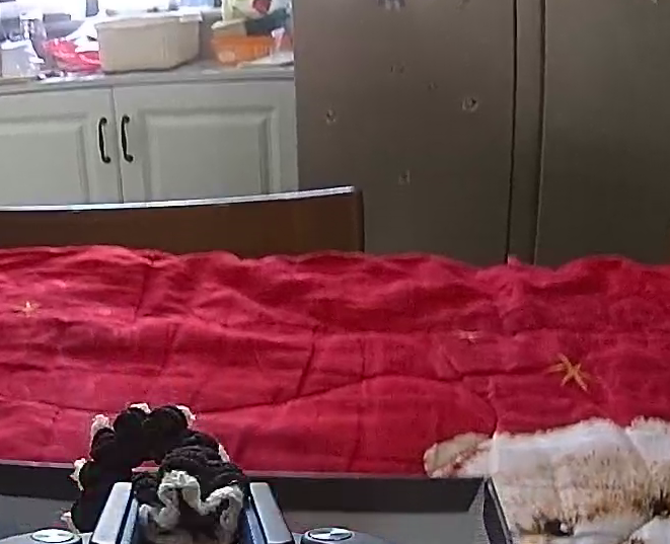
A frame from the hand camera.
Question: Is the spot at x=218, y=46 more in the foreground than the spot at x=65, y=332? Answer yes or no.
Answer: no

Question: Depth reading at the spot at x=216, y=384?
Answer: about 0.40 m

Question: How much distance separates the camera from the spot at x=92, y=151?
Answer: about 1.76 m

Question: Between the spot at x=224, y=10 and the spot at x=574, y=19, which is at greater depth?
Answer: the spot at x=224, y=10

Question: Find the depth of the spot at x=121, y=323.
Answer: about 0.45 m

Question: Could you work out the distance between the spot at x=92, y=151 and the spot at x=574, y=19?
Answer: about 1.15 m

Question: What's the straight distance from the spot at x=65, y=332 over to the spot at x=216, y=384?
Answer: about 0.11 m

